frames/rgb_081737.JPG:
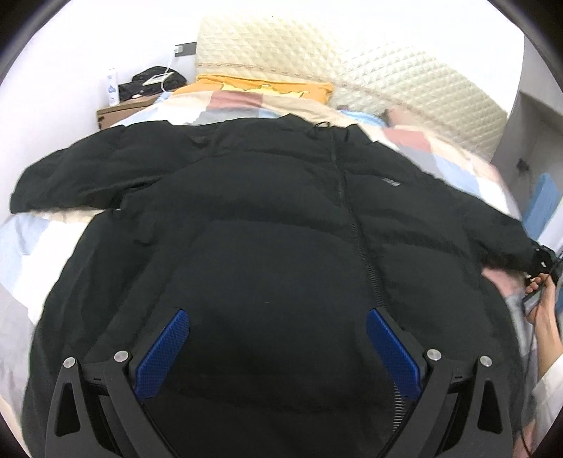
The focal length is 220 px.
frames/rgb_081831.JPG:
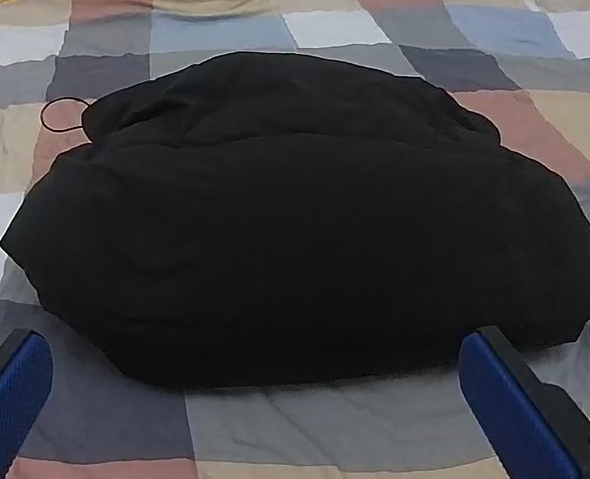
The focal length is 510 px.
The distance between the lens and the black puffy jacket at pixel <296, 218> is 36.9 centimeters.
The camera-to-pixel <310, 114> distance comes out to 42.9 centimeters.
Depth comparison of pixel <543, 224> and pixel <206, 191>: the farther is pixel <543, 224>.
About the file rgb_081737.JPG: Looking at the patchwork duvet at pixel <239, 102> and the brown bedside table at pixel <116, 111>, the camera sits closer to the patchwork duvet.
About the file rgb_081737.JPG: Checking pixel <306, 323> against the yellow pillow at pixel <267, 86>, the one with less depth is pixel <306, 323>.
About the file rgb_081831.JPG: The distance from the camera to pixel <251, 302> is 36.5 centimeters.
